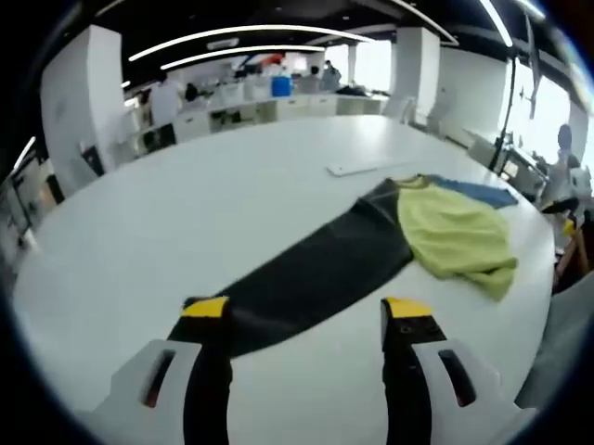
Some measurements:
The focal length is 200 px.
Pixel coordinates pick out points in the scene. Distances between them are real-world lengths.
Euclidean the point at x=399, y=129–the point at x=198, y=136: 1938 mm.
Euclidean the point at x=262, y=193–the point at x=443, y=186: 442 mm.
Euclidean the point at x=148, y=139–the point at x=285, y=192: 3383 mm.
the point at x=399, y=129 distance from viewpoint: 848 mm.
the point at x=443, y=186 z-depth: 413 mm.
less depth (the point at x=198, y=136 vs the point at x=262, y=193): The point at x=262, y=193.
